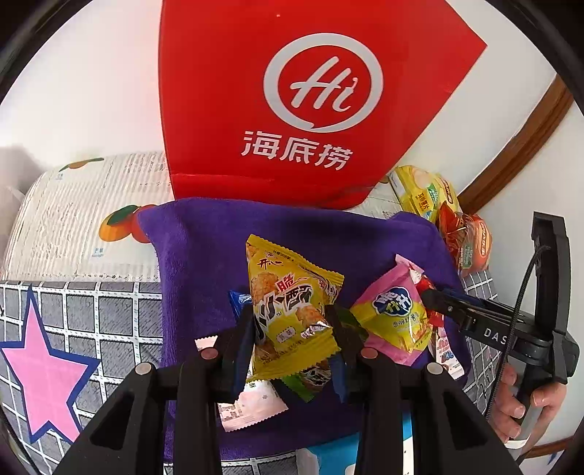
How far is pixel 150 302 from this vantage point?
0.168 m

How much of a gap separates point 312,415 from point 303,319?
0.132m

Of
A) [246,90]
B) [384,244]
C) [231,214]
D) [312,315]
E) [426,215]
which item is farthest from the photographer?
[426,215]

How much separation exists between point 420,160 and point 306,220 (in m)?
0.323

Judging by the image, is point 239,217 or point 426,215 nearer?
point 239,217

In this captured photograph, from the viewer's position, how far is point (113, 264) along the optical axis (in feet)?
0.560

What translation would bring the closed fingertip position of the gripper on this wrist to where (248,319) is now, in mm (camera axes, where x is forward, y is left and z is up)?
(-29, 19, 4)

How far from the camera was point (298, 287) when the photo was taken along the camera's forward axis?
0.337ft

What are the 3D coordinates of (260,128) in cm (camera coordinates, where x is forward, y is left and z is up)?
(15.1, 2.1, 9.5)

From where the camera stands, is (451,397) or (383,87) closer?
(451,397)

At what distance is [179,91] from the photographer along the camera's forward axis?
0.107 metres

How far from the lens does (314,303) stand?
0.097m

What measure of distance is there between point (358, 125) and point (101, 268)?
26.7 centimetres

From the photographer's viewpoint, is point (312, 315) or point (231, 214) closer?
point (312, 315)

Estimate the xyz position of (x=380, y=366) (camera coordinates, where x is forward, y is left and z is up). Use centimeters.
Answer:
(6.8, -3.3, -4.0)

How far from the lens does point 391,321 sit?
0.562 ft

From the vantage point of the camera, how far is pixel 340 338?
0.280 ft

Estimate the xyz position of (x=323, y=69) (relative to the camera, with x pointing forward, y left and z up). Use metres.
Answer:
(0.107, -0.023, 0.118)

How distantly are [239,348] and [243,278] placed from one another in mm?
115

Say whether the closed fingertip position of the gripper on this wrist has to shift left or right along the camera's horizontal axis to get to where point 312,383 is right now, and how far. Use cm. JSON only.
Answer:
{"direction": "right", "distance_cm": 1.9}

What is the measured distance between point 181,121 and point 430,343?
325mm

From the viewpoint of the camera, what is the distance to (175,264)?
0.159 metres

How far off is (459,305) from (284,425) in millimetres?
175

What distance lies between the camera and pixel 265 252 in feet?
0.425

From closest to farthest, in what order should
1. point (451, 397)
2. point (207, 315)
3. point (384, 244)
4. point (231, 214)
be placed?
point (451, 397), point (207, 315), point (231, 214), point (384, 244)

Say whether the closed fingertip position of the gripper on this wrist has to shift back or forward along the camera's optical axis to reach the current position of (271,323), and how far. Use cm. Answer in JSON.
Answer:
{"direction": "back", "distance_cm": 3.4}

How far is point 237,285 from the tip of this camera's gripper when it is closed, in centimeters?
7.2
